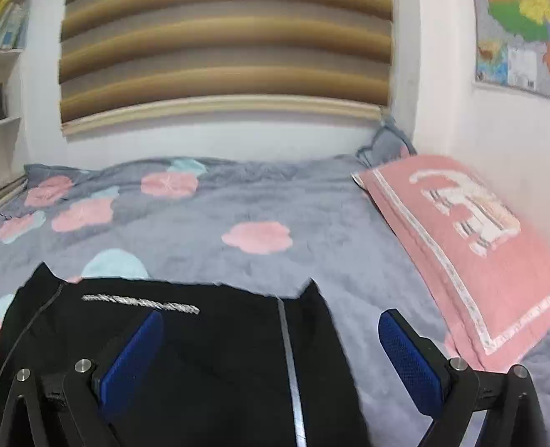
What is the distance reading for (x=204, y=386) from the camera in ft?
0.725

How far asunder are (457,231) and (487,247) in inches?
3.11

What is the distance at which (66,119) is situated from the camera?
77.1 cm

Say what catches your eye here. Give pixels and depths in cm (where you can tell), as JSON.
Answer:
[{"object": "map", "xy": [540, 26]}, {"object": "grey quilt", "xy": [211, 209], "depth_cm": 70.0}, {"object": "pink pillow", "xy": [469, 247], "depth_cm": 39.4}]

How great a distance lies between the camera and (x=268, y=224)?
24.87 inches

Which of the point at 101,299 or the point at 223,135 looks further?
the point at 223,135

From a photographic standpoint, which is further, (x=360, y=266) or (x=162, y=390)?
(x=360, y=266)

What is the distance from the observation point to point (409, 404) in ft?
0.755

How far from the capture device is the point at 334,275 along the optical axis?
472mm

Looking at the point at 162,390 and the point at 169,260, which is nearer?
the point at 162,390

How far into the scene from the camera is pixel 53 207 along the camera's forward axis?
2.272 ft

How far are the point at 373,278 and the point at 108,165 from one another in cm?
109.1

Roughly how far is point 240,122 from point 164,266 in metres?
0.641

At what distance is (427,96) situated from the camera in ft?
2.323

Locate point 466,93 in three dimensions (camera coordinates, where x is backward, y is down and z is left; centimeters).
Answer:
(-64.9, -48.1, -68.7)

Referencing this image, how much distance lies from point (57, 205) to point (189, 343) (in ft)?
2.852

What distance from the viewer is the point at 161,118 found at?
873 mm

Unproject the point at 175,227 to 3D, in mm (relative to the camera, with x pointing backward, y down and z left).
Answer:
(-614, 7, 248)
